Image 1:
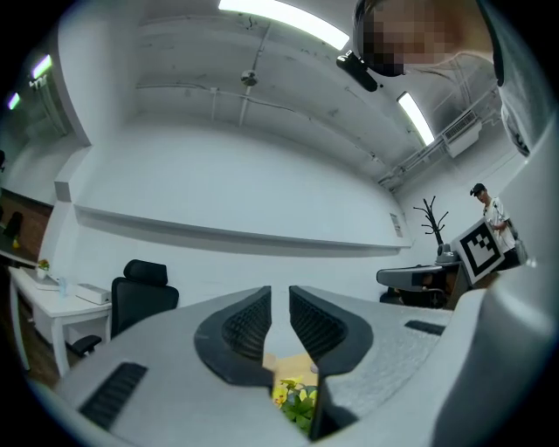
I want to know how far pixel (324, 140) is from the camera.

Around 1.98 meters

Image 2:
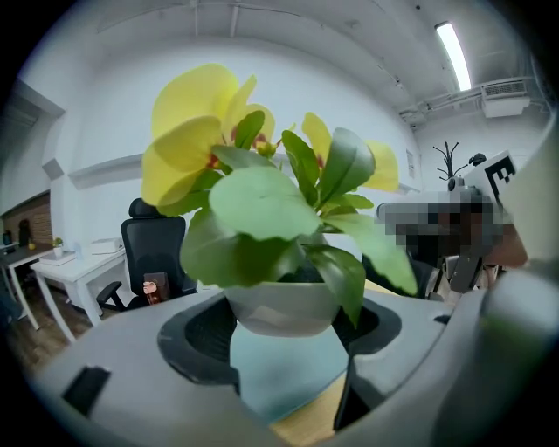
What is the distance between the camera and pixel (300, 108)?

Around 1.03 meters

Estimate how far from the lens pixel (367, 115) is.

Around 1.37 meters

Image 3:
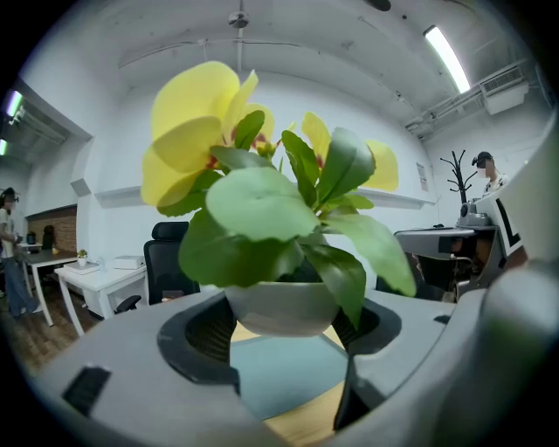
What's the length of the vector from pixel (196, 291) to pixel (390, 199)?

Around 2.66 meters

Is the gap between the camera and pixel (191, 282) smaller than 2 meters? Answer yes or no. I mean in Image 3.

Yes

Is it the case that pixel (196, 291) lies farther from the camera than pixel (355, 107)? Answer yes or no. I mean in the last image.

No

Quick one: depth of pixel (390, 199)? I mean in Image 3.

Around 1.67 meters

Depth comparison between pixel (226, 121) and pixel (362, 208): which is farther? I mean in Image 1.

Pixel (362, 208)

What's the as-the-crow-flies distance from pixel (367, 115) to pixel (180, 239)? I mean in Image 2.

Around 2.63 meters

